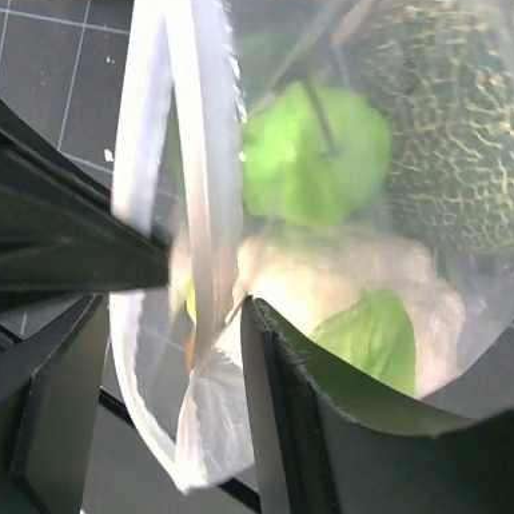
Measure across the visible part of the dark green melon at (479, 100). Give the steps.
True span ≈ 13.5 cm
Edge pixels: (479, 0), (479, 254)
Apparent span = 254 − 0 = 254 px
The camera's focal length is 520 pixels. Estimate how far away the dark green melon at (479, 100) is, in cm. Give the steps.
Distance = focal length × true span / apparent span = 520 × 13.5 / 254 = 27.6 cm
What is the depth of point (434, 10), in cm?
28.2
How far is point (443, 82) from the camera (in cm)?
28.4
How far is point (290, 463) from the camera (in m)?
0.09
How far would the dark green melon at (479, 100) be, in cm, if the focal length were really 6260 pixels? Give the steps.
Distance = focal length × true span / apparent span = 6260 × 13.5 / 254 = 332.7 cm
